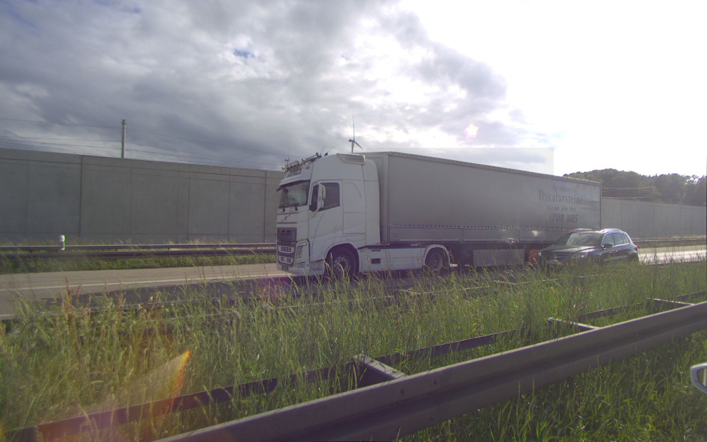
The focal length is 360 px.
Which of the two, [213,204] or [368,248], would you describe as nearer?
[368,248]

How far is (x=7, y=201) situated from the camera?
1800 centimetres

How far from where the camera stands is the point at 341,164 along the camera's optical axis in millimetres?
12038

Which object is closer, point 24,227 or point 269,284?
point 269,284

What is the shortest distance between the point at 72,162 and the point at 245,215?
9.47 metres

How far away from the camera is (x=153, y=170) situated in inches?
837

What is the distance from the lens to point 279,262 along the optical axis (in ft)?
54.5

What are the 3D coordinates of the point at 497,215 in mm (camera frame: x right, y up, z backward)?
(5725, 333, -14723)

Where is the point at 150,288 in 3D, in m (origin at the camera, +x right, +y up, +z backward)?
(-5.03, -1.52, -8.86)

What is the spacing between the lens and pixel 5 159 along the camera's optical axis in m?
17.9

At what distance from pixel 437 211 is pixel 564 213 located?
789cm

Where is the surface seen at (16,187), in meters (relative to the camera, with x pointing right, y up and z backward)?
(-17.01, 1.74, -18.15)

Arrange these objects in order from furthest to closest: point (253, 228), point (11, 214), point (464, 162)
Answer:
1. point (253, 228)
2. point (11, 214)
3. point (464, 162)

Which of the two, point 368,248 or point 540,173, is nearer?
point 368,248

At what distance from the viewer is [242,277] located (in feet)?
36.2

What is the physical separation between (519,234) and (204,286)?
40.7ft

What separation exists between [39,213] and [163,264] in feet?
28.9

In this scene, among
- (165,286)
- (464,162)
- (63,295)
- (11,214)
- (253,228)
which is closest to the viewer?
(63,295)

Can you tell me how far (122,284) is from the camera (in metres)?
9.56

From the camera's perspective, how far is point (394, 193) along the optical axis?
11990 mm

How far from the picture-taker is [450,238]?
13.4 m

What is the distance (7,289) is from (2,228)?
42.5ft

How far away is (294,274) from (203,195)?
13.4 m
